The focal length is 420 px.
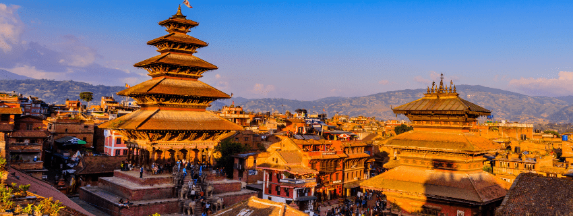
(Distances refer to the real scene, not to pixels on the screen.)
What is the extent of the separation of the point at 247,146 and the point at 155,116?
113 ft

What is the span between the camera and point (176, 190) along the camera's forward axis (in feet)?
101

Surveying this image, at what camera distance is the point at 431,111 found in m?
21.1

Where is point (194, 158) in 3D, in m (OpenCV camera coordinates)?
(-7.86, 4.35, 35.78)

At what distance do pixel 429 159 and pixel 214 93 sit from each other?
2111 centimetres

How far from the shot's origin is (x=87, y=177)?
39969 mm

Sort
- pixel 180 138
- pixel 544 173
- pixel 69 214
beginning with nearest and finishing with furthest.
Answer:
pixel 69 214 < pixel 180 138 < pixel 544 173

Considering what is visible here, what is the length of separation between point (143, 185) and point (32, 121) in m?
29.3

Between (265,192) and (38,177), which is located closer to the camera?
(38,177)

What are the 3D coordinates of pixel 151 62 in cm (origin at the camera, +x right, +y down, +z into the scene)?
(-1126, -379, 3488)

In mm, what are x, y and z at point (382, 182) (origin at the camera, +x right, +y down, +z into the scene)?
(4936, 3828, 21516)

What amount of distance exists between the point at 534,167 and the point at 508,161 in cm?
312

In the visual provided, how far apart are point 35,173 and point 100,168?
549 cm

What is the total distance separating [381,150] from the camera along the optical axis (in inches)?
3098

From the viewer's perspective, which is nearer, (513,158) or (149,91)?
(149,91)

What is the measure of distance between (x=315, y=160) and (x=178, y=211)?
2558 centimetres

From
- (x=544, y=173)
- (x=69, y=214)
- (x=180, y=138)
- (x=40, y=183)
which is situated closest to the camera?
(x=69, y=214)

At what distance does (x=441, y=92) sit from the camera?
22.5 metres

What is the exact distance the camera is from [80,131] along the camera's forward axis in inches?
2324

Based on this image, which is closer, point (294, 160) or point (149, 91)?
point (149, 91)

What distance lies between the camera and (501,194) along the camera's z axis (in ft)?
64.5

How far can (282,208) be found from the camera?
17875 mm

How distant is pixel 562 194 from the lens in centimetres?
1552
